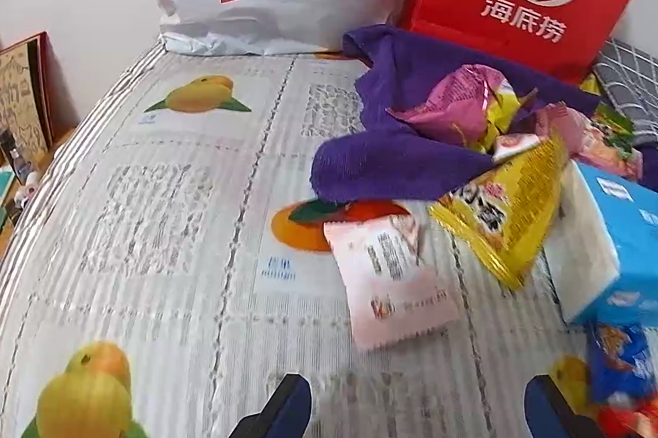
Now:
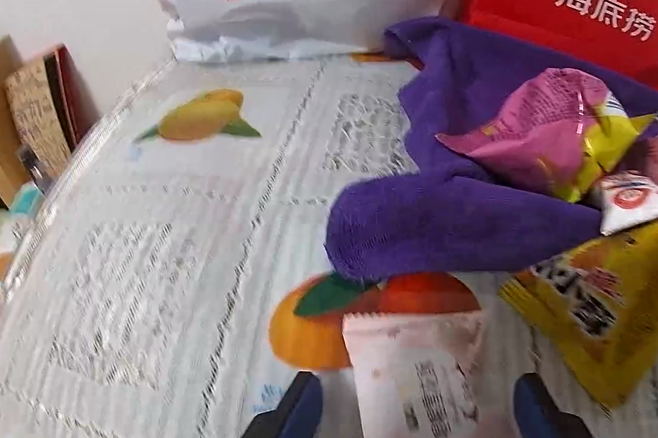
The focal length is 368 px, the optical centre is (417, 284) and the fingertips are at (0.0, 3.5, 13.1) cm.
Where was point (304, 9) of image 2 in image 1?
[281, 15]
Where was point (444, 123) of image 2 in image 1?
[390, 102]
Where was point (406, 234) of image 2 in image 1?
[365, 172]
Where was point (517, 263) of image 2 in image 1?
[439, 191]
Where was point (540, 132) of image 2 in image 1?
[454, 106]
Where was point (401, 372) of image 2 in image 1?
[367, 243]
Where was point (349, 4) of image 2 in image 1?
[316, 13]
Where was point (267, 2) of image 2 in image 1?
[253, 7]
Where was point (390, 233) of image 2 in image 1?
[354, 171]
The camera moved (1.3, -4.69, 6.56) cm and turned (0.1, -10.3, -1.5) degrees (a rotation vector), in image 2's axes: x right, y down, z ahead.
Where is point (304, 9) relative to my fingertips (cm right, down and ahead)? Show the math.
Match in image 1: (281, 15)
Lens distortion: too large to triangulate
Estimated depth ≈ 20.2 cm
Right of the camera ≈ -8.2 cm
Down from the camera ≈ -20.0 cm
Offset = (right, down, depth) - fingertips = (-8.2, -20.0, 20.2) - (0.0, 3.5, 13.1) = (-8.2, -23.5, 7.1) cm
Would closing now pinch that exact spot? no
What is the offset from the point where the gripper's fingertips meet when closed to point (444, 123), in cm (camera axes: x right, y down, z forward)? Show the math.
Match in image 1: (390, 102)
Lens distortion: too large to triangulate
Estimated depth ≈ 15.7 cm
Right of the camera ≈ 1.2 cm
Down from the camera ≈ -7.4 cm
Offset = (right, down, depth) - fingertips = (1.2, -7.4, 15.7) - (0.0, 3.5, 13.1) = (1.2, -10.9, 2.6) cm
Would closing now pinch that exact spot? no
